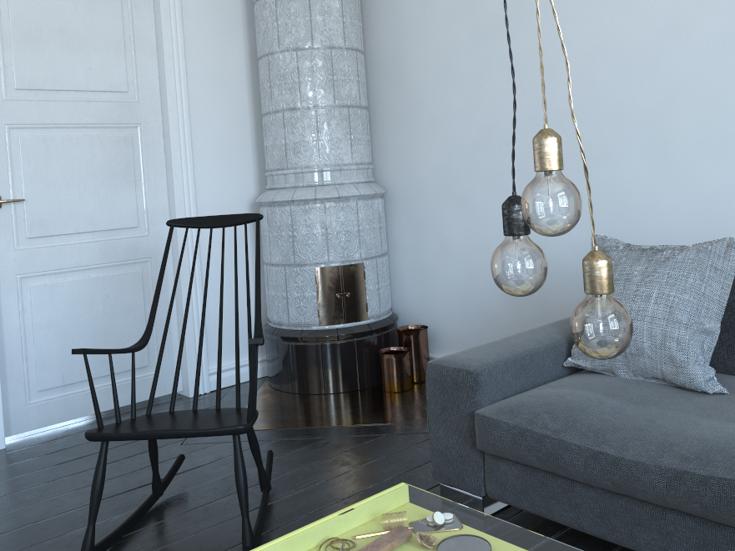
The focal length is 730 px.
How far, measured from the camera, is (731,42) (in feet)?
8.81

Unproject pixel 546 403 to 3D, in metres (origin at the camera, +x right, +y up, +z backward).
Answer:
(0.54, -0.38, -2.28)

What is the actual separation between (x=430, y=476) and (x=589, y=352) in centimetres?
200

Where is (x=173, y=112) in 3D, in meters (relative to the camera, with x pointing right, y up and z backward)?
(-1.05, 0.87, -3.88)

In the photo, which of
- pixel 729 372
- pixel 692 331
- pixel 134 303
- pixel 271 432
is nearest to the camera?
pixel 692 331

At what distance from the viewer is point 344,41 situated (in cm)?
385

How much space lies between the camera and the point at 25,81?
3462 mm

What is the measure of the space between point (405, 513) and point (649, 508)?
951 cm

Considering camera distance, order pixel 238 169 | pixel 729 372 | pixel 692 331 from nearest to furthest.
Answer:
pixel 692 331, pixel 729 372, pixel 238 169

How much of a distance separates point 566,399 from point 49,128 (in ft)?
9.00

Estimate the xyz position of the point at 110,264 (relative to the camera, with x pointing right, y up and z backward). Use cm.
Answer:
(-133, 6, -381)

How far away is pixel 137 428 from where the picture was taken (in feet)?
7.70

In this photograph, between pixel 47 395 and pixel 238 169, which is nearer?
pixel 47 395

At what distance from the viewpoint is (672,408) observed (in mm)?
2179

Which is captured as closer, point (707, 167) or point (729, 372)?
point (729, 372)

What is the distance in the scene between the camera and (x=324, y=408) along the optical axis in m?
3.69

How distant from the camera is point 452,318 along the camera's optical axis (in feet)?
13.1

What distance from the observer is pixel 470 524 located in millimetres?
11599

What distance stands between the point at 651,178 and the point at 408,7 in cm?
168

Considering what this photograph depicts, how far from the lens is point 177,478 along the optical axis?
296 centimetres

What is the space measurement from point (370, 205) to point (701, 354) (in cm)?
204

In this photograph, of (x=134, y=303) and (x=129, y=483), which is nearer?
(x=129, y=483)

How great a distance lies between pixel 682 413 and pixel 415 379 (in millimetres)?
1991
